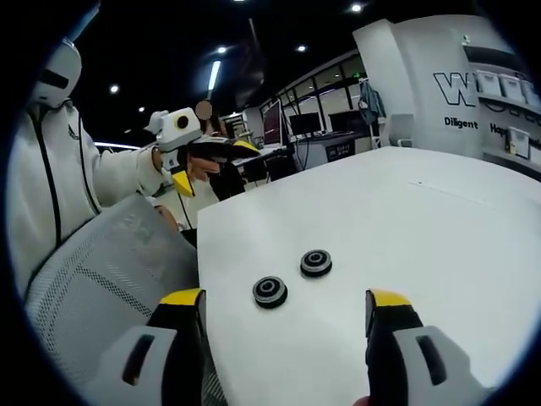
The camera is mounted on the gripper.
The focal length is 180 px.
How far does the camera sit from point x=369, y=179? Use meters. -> 0.506 m
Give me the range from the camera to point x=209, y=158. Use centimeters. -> 30.0 cm
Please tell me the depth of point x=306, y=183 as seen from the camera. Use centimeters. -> 60.2 cm
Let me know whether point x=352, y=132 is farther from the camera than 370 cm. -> No
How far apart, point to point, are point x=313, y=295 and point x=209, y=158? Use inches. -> 11.0 in
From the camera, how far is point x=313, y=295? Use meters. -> 0.201 m
